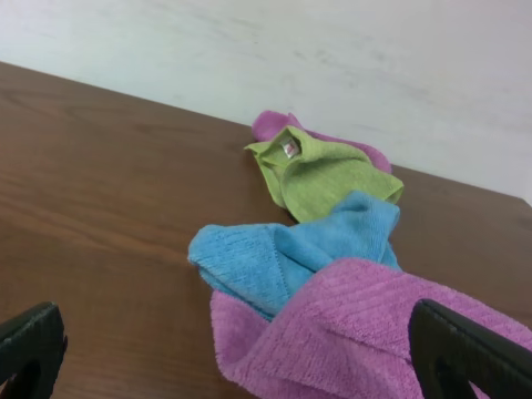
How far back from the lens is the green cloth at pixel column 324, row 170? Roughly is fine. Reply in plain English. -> In this image, the depth of the green cloth at pixel column 324, row 170 is roughly 17 inches.
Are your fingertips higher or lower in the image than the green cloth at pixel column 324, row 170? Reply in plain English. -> In the image, the fingertips appear lower than the green cloth at pixel column 324, row 170.
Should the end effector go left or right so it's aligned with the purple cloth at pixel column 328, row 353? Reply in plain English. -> Compared with the jaws, the purple cloth at pixel column 328, row 353 is off to the right.
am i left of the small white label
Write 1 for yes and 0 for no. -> 1
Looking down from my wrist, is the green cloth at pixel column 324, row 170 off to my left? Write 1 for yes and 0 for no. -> 0
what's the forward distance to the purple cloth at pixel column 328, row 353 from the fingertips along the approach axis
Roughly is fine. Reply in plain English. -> Measured along the approach axis, the fingertips are short of the purple cloth at pixel column 328, row 353 by 4 inches.
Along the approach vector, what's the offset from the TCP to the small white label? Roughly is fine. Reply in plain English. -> In the pointing direction, the distance still to close between the jaws and the small white label is 14 inches.
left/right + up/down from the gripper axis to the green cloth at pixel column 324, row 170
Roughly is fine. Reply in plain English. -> Aligning the claw with the green cloth at pixel column 324, row 170 in gripper coordinates takes 4 inches right and 3 inches down.
